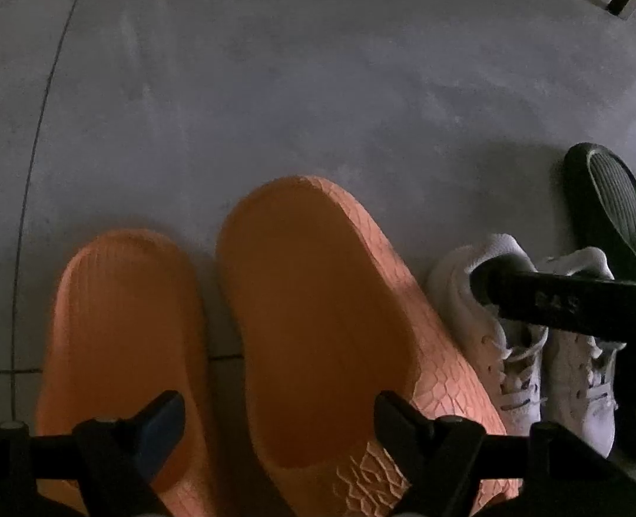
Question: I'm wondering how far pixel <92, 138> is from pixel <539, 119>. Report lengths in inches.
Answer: 14.8 in.

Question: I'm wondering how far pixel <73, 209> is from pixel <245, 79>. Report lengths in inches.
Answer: 6.3 in.

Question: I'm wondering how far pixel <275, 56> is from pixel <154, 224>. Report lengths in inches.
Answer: 6.9 in.

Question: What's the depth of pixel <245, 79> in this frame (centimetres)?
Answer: 31.7 cm.

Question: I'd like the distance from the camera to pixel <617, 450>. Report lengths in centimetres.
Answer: 24.3 cm.

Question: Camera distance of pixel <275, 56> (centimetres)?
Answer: 33.1 cm.

